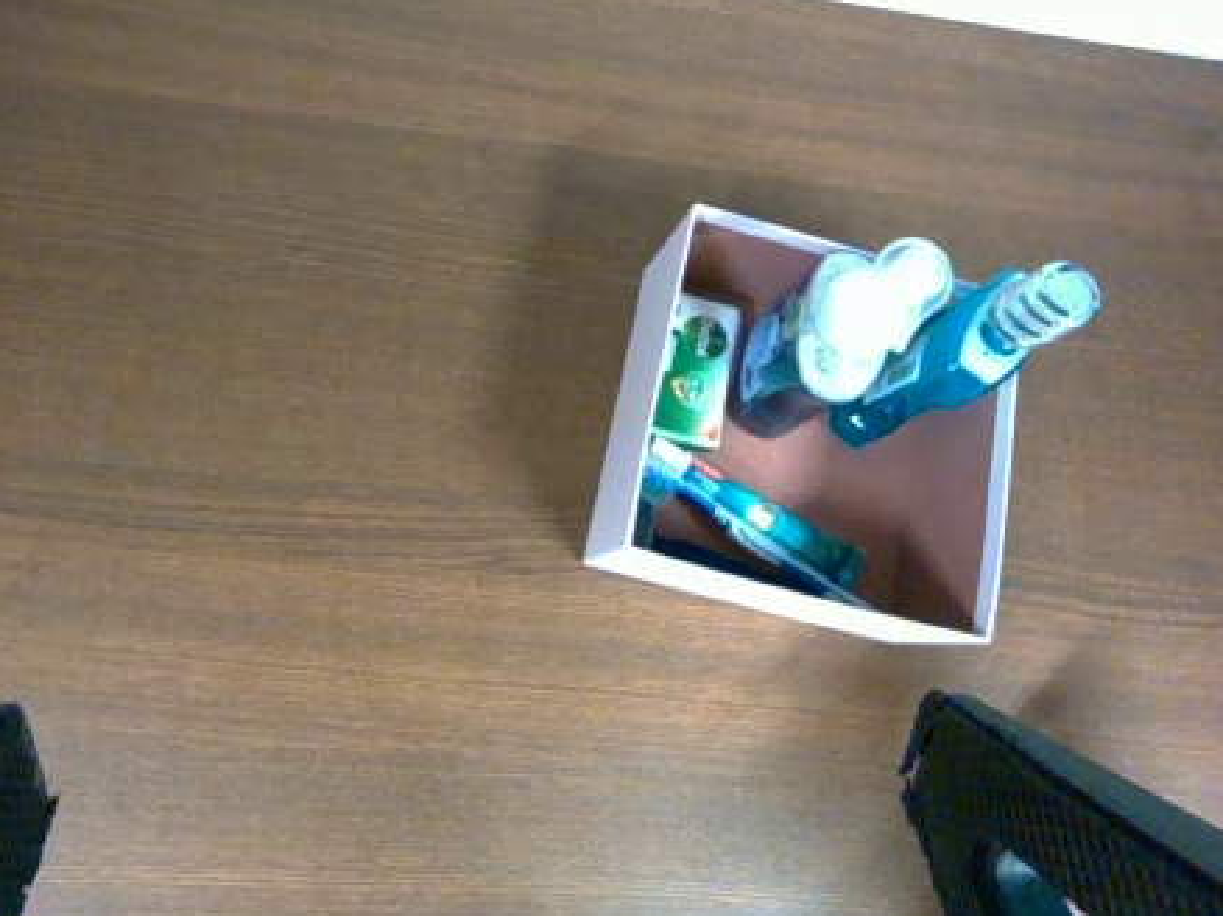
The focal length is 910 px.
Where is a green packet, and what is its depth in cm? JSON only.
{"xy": [705, 319], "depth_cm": 53.8}
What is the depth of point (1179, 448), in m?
0.591
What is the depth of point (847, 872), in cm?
50.2
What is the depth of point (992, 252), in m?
0.609
